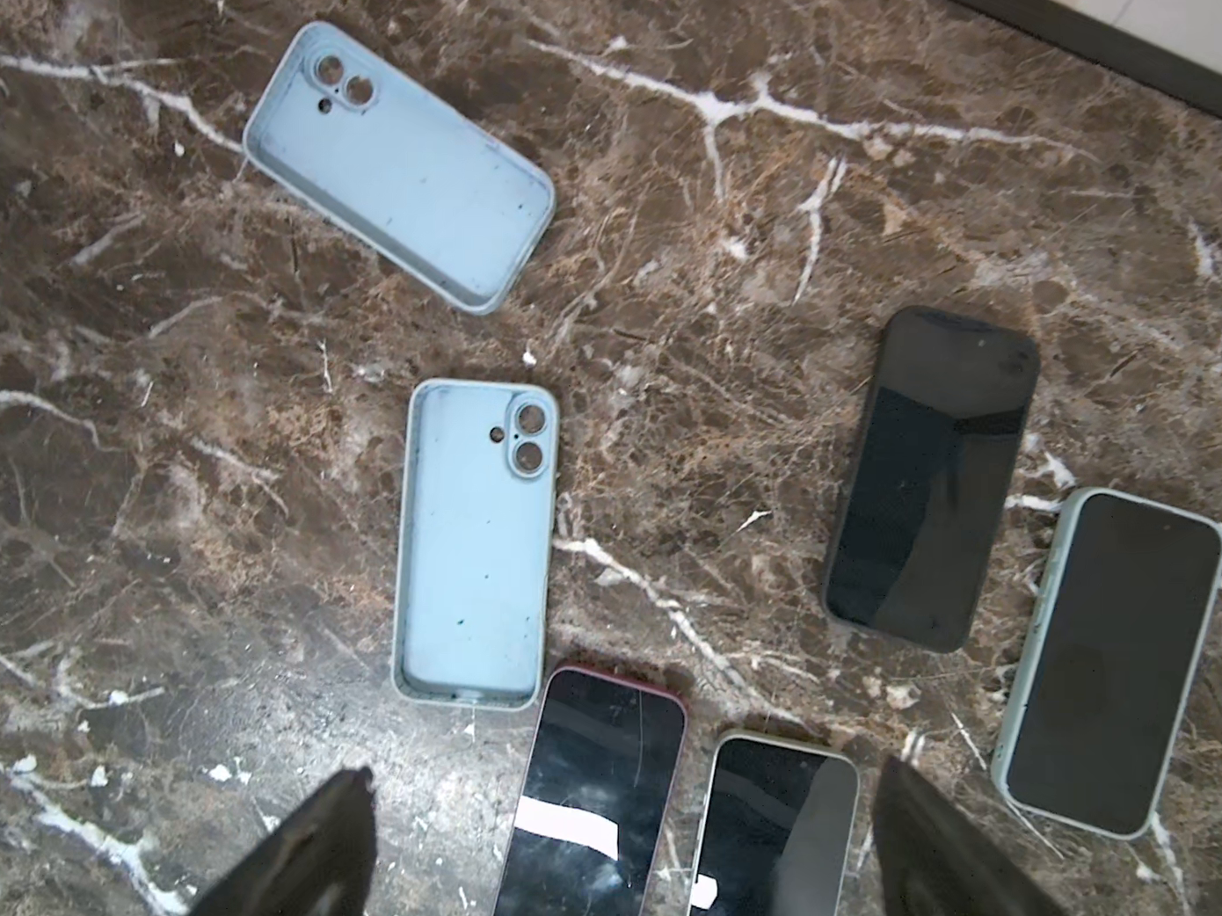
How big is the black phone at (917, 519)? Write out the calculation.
True span: about 14.8 cm
Opposite edges: (888, 634), (970, 318)
Span in pixels = sqrt((970 - 888)^2 + (634 - 318)^2) = 326 px
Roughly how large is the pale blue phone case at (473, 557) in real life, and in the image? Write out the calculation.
True span: about 15.1 cm
Opposite edges: (463, 703), (487, 383)
Span in pixels = sqrt((487 - 463)^2 + (703 - 383)^2) = 321 px
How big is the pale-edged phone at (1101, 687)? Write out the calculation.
True span: about 14.9 cm
Opposite edges: (1064, 820), (1154, 502)
Span in pixels = sqrt((1154 - 1064)^2 + (820 - 502)^2) = 330 px
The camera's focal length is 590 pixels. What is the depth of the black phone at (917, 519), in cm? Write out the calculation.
Distance from the camera = focal length * true span / span in pixels = 590 * 14.8 / 326 = 26.8 cm
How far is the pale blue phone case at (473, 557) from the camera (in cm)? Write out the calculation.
Distance from the camera = focal length * true span / span in pixels = 590 * 15.1 / 321 = 27.8 cm
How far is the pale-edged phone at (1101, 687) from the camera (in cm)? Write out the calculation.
Distance from the camera = focal length * true span / span in pixels = 590 * 14.9 / 330 = 26.6 cm
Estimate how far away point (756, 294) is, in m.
0.297
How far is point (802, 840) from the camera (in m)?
0.284
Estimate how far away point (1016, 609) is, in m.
0.296
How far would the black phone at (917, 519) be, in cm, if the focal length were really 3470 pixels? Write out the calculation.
Distance from the camera = focal length * true span / span in pixels = 3470 * 14.8 / 326 = 157.5 cm
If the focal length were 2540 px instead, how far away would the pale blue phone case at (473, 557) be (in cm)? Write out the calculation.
Distance from the camera = focal length * true span / span in pixels = 2540 * 15.1 / 321 = 119.5 cm
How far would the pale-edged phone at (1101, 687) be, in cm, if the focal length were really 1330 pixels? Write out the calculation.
Distance from the camera = focal length * true span / span in pixels = 1330 * 14.9 / 330 = 60.1 cm
